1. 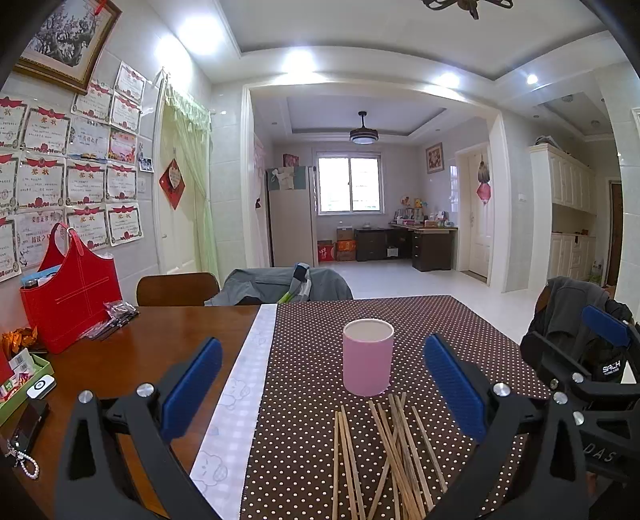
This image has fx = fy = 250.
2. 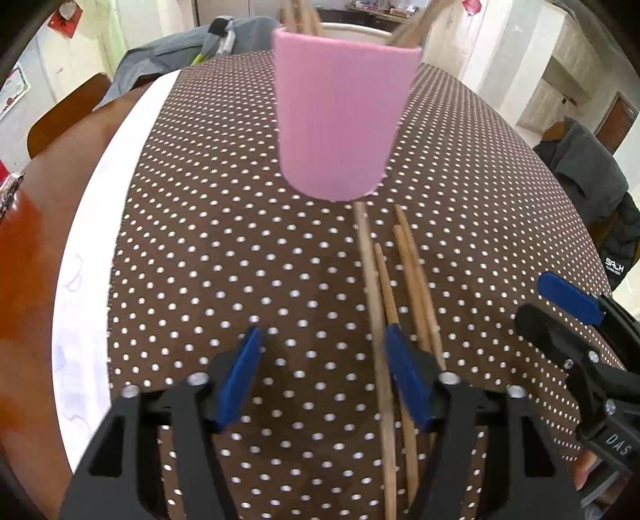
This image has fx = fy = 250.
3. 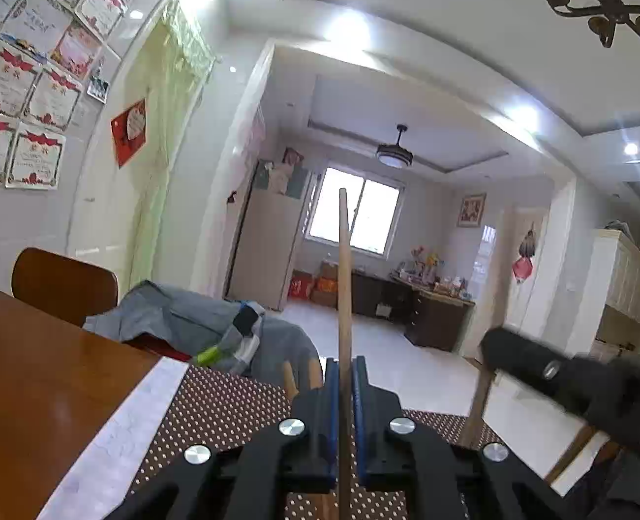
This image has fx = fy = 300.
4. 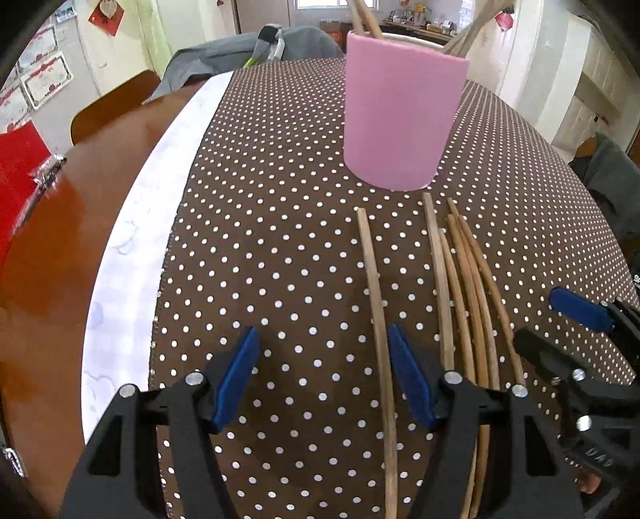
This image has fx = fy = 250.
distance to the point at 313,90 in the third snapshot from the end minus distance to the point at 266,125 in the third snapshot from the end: -0.095 metres
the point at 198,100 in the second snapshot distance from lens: 0.208 metres
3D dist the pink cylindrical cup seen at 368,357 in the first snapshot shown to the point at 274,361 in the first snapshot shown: 0.194 metres
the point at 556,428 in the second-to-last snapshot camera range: 1.515 metres
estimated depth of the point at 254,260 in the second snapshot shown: 0.127 metres
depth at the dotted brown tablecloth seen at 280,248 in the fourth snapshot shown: 0.135 metres
